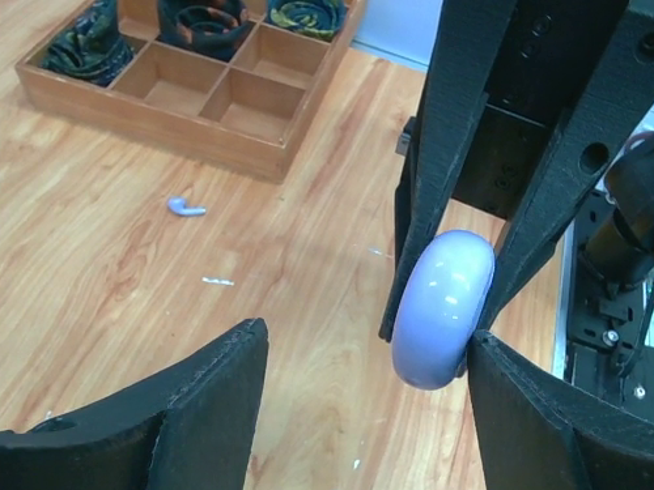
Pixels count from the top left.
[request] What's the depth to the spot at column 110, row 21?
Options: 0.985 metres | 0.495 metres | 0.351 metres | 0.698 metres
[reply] 0.495 metres
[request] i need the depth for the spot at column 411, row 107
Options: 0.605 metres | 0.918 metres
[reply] 0.605 metres
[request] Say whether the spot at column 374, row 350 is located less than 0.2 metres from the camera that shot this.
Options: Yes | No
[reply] No
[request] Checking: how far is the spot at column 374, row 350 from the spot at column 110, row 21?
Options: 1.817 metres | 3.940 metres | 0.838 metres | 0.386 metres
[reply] 0.386 metres
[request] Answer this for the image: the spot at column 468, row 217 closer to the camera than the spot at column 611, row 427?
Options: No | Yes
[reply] No
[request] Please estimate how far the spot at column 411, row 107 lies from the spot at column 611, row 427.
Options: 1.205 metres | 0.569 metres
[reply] 0.569 metres
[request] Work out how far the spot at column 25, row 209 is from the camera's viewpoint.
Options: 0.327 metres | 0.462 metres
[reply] 0.462 metres
